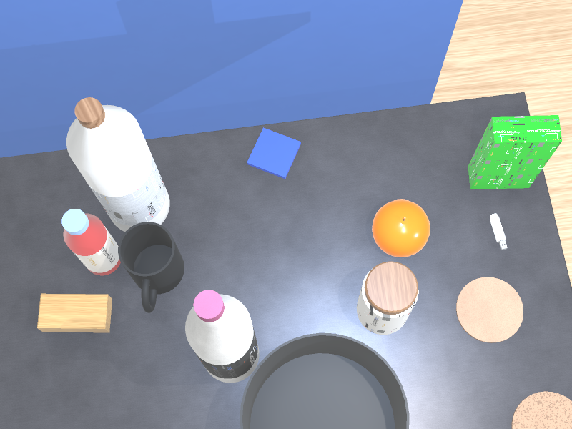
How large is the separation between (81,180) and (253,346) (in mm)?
386

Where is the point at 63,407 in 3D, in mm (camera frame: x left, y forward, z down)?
(293, 1148, 255)

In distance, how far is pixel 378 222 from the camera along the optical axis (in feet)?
3.814

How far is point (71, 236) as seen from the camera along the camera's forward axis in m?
1.076

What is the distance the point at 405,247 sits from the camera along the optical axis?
115.3 centimetres

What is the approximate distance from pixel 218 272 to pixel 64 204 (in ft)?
0.798

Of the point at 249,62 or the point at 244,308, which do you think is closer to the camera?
the point at 244,308

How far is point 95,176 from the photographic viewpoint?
3.321 feet

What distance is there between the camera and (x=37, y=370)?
3.821ft

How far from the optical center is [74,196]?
124.4 centimetres

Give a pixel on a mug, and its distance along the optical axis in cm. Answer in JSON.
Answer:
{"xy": [149, 257], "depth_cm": 120.8}

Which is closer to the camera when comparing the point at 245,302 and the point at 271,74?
the point at 245,302

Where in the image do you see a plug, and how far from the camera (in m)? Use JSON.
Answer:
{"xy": [498, 231], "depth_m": 1.203}

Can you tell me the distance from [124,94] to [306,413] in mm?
891

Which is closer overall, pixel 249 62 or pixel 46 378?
pixel 46 378

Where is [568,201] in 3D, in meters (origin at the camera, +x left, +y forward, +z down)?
(-0.725, 2.231, -0.032)

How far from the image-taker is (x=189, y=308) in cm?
118.8

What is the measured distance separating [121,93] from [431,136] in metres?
0.758

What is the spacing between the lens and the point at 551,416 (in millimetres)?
1130
